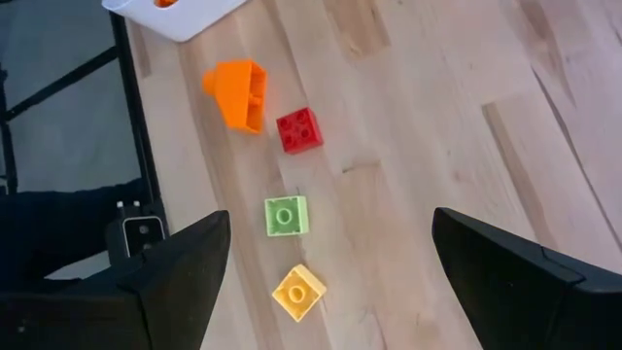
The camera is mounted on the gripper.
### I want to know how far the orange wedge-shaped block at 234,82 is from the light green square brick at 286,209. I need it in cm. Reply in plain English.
distance from the orange wedge-shaped block at 234,82 to the light green square brick at 286,209 is roughly 12.4cm

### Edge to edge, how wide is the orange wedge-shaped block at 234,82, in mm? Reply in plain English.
Width-wise, the orange wedge-shaped block at 234,82 comes in at 54mm.

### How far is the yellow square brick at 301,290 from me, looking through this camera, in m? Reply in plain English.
The camera is separated from the yellow square brick at 301,290 by 0.259m.

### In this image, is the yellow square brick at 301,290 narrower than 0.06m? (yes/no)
Yes

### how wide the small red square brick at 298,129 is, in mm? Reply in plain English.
The estimated width of the small red square brick at 298,129 is 33mm.

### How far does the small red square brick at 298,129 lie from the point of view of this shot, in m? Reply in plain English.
In camera coordinates, the small red square brick at 298,129 has a depth of 0.277m.

